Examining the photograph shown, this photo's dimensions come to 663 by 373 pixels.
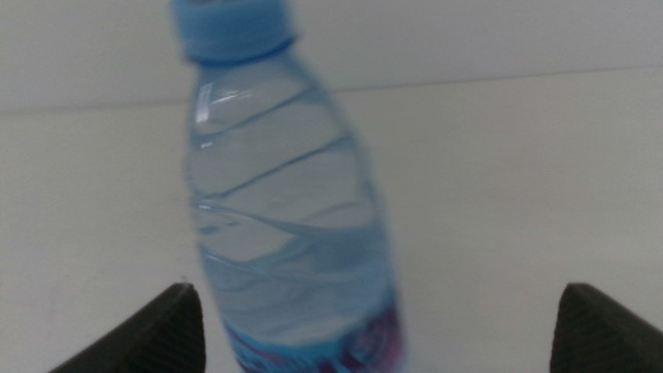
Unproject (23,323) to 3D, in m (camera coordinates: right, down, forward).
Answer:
(-0.154, 0.069, 0.297)

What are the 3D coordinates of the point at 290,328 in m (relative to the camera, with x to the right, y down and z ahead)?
(-0.013, 0.044, 0.181)

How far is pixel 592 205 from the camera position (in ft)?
1.033

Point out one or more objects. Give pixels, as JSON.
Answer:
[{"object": "bottle", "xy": [284, 199]}]

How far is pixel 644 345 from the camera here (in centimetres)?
8.8

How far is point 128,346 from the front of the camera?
91mm

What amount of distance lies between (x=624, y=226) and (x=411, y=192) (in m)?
0.115

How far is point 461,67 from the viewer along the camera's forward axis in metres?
0.452

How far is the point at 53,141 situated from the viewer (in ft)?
1.551

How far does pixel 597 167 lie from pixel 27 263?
0.337 metres

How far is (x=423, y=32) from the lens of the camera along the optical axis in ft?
1.441

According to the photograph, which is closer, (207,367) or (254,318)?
(254,318)

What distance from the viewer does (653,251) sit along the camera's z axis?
0.922 ft

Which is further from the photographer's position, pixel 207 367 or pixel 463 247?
pixel 463 247

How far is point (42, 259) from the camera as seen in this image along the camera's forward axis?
0.341 meters

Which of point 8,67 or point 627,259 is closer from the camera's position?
point 627,259

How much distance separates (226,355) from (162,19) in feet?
1.001

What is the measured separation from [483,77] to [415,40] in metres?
0.062
